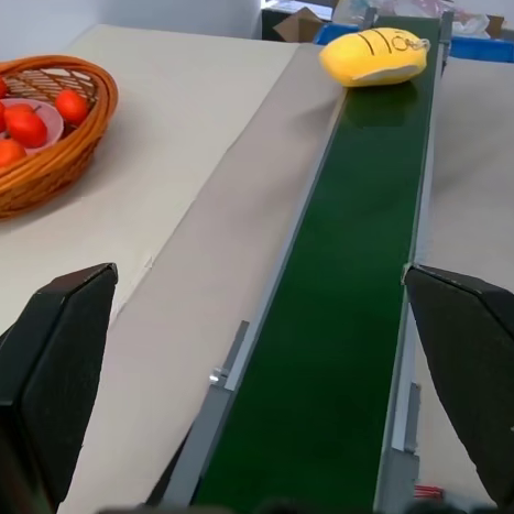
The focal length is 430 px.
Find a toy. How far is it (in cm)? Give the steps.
Location: (378, 56)
Edge pixels: (320, 60), (426, 53)
Size in pixels = sqrt((426 - 320)**2 + (60 - 53)**2) = 106 px
Real size ~ 10.4 cm
Depth = focal length * real size / size in pixels = 430 * 10.4 / 106 = 42.2 cm
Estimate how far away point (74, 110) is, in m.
0.462
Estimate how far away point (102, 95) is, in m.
0.439
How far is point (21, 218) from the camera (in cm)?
43.0
